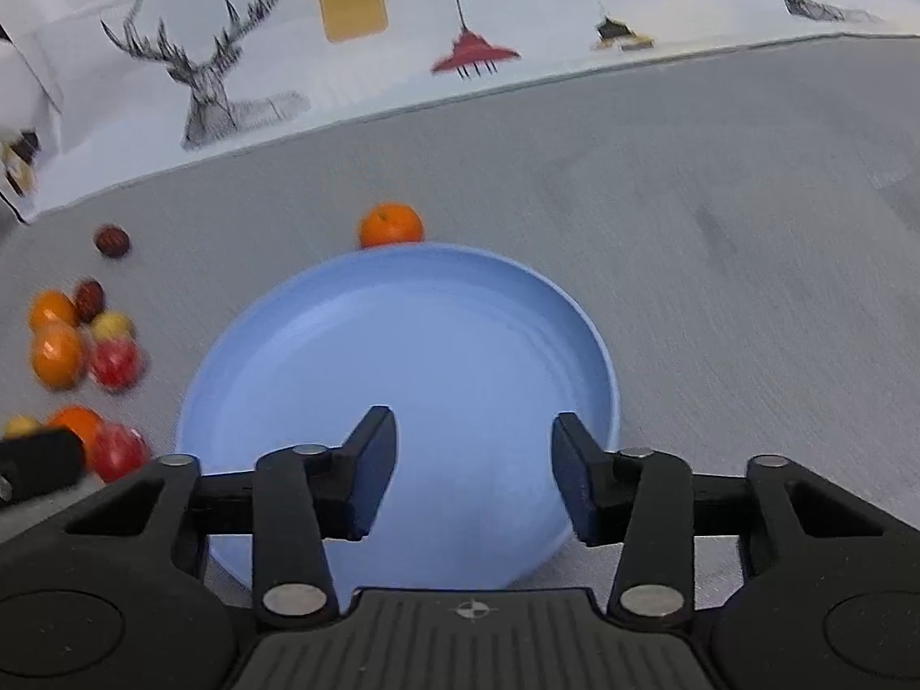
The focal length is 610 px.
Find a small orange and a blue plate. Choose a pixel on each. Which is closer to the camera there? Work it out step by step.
Small orange: pixel (392, 223), depth ≈ 34.8 cm
Blue plate: pixel (460, 340), depth ≈ 30.2 cm
Compare the depths: 30.2 < 34.8
Answer: blue plate
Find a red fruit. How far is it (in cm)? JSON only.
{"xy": [117, 358], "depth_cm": 30.3}
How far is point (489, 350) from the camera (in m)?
0.296
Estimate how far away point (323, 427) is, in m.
0.277
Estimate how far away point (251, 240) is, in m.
0.391
